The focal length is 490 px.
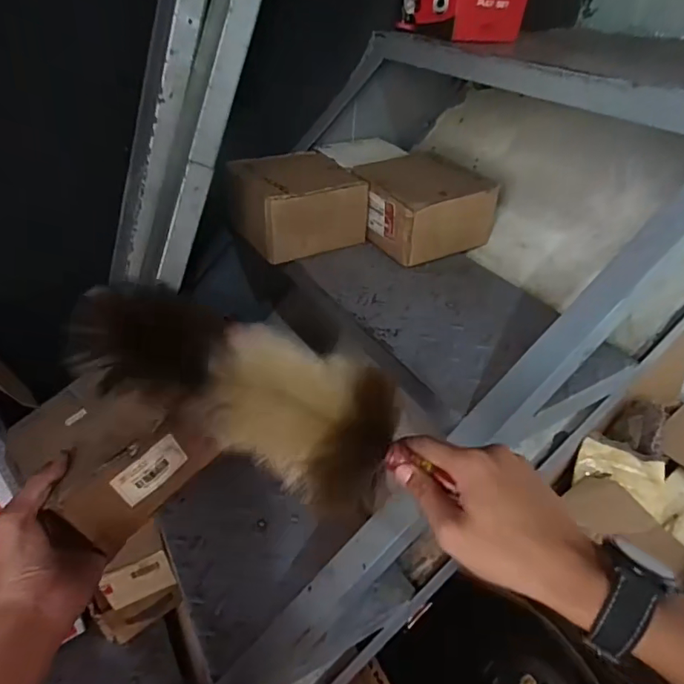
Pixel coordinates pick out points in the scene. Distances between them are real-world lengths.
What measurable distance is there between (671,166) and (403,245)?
0.39m

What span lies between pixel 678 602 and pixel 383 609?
389 mm

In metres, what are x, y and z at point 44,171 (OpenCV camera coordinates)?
(-0.600, -0.343, 0.987)

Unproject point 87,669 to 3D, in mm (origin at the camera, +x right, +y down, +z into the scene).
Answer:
(-405, 520, 778)

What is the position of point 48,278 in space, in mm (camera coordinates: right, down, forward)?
(-630, -136, 1051)

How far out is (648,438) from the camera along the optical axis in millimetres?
975

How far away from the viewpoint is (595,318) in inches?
18.19

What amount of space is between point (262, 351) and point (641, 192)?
61.7 cm

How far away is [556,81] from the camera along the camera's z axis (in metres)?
0.59

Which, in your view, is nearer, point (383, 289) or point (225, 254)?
point (383, 289)

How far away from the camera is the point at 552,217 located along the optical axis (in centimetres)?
76.8

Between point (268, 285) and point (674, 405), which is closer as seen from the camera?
point (268, 285)

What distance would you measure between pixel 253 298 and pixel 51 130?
531 millimetres

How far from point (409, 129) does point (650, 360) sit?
75.7 cm

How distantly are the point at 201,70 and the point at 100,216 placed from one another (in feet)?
2.13

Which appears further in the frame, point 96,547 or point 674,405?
point 674,405

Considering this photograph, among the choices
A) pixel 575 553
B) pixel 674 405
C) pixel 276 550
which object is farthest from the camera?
pixel 674 405

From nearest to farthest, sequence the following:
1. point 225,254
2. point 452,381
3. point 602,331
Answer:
1. point 602,331
2. point 452,381
3. point 225,254

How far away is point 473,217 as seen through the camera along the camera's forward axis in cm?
76.8

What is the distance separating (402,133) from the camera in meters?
1.00

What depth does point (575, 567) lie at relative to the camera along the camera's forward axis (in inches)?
11.34

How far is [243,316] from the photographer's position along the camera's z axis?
99.3 cm

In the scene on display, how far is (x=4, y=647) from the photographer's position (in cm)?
32.8
